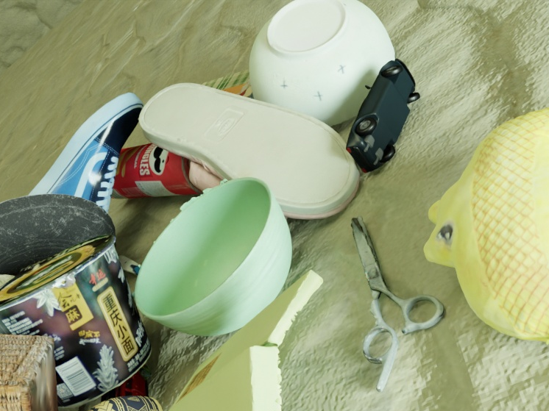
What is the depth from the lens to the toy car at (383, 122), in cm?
60.9
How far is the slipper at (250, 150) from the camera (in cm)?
67.7
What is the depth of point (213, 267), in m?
0.546
